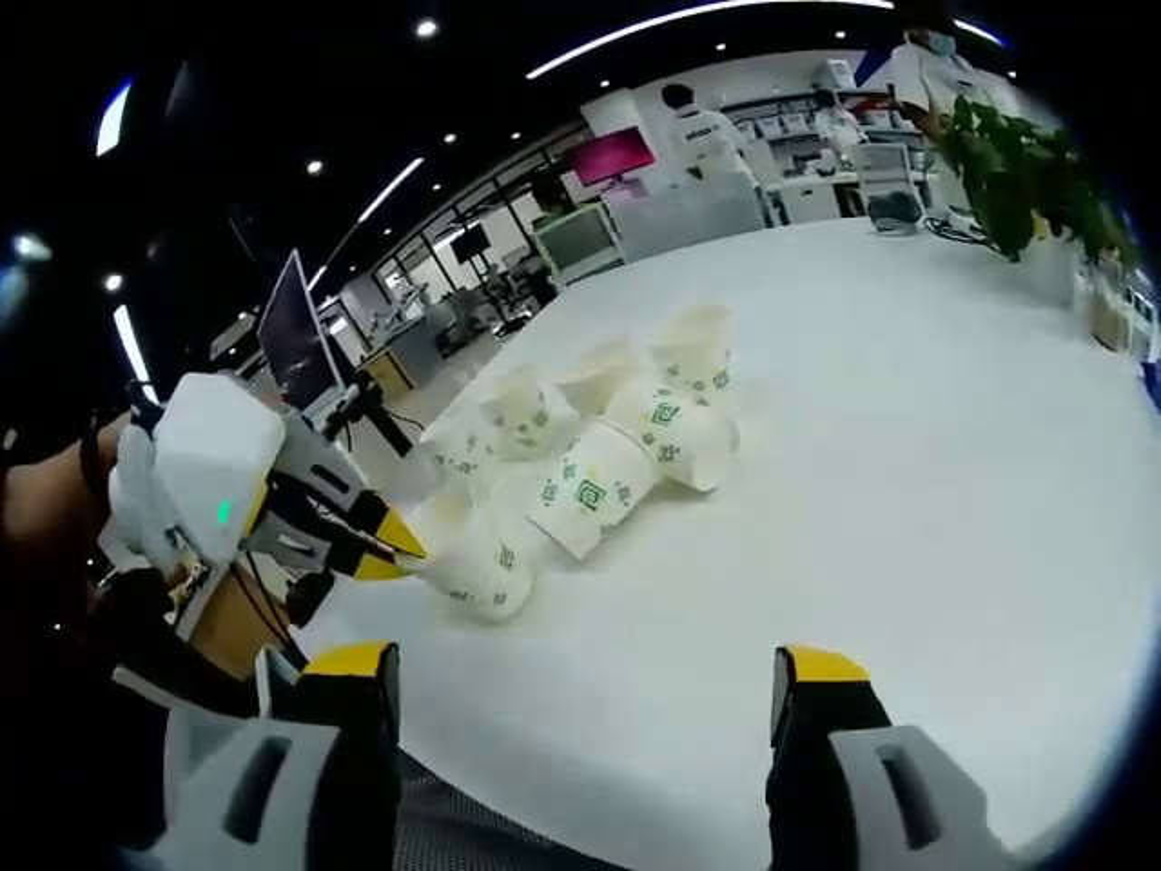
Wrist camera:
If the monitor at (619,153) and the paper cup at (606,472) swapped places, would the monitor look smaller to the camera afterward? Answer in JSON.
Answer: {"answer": "no"}
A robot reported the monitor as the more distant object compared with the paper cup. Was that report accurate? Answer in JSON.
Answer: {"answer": "yes"}
